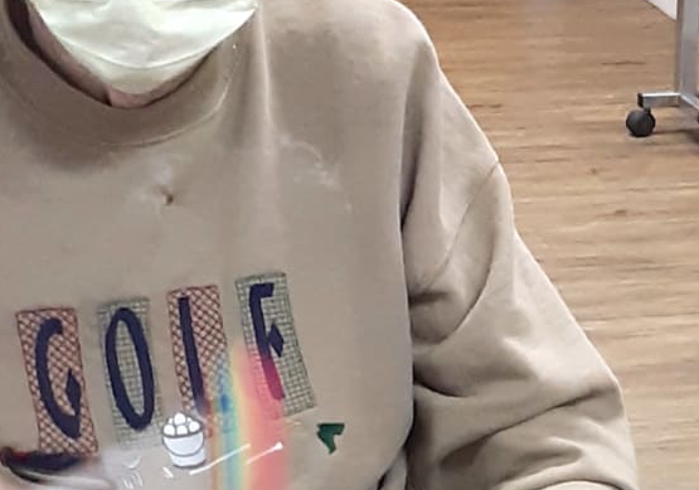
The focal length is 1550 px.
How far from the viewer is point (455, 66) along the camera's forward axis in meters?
3.69

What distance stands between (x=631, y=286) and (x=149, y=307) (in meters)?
1.79

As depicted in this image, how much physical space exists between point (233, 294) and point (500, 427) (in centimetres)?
20

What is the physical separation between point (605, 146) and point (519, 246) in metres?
2.24

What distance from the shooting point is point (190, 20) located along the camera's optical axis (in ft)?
3.17

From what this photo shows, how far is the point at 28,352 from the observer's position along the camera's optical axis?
0.94 metres

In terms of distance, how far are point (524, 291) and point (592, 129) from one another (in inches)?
92.0

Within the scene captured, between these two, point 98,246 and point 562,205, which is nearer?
point 98,246

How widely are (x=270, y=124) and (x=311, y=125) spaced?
0.03 m

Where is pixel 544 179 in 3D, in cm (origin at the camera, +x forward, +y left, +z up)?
(307, -38, 13)

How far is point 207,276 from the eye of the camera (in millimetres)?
967

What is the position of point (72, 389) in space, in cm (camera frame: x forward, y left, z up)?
(95, 17, -9)

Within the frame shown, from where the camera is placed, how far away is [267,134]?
3.25ft

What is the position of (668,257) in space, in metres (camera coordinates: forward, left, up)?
(2.75, -0.55, -0.02)

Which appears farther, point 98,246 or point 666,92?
point 666,92

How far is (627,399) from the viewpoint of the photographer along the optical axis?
229 cm

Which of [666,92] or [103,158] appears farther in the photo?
[666,92]

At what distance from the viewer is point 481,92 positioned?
11.6 ft

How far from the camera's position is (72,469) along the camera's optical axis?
0.95 meters

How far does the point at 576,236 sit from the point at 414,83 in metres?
1.83

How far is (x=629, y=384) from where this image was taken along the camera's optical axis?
2.33 meters
